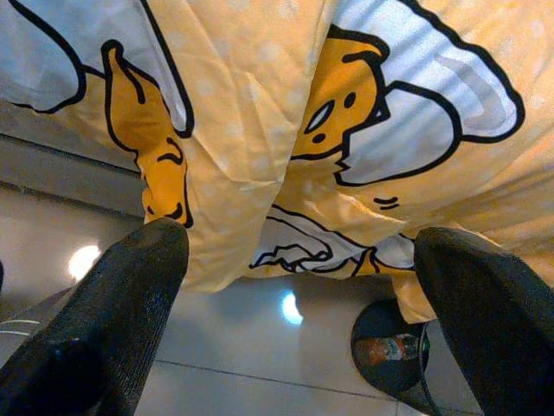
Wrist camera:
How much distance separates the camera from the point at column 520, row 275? 70 millimeters
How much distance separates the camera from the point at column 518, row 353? 64 millimeters
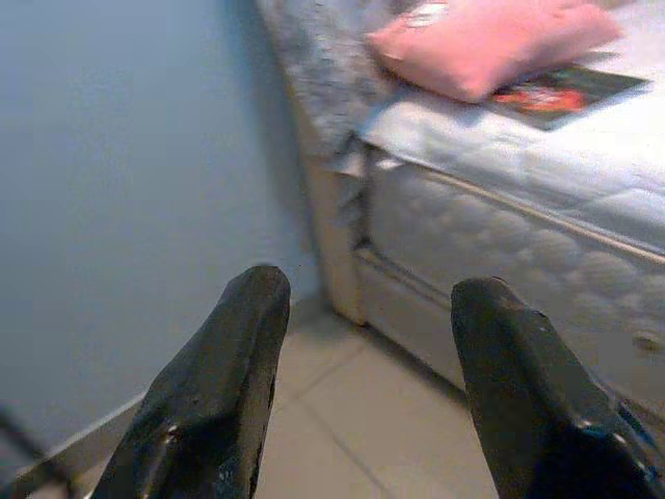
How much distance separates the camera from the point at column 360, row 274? 956 millimeters
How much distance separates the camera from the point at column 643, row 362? 511 millimeters
